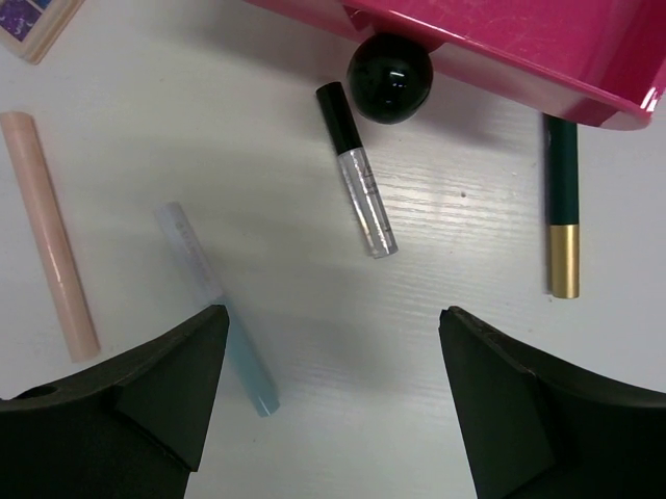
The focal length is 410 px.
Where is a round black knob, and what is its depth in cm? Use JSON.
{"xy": [389, 73], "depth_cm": 13.5}
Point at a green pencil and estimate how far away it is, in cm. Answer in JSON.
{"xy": [563, 140], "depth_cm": 20.6}
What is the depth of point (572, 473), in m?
0.07
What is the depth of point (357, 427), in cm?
23.1
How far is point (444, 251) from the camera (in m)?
0.22
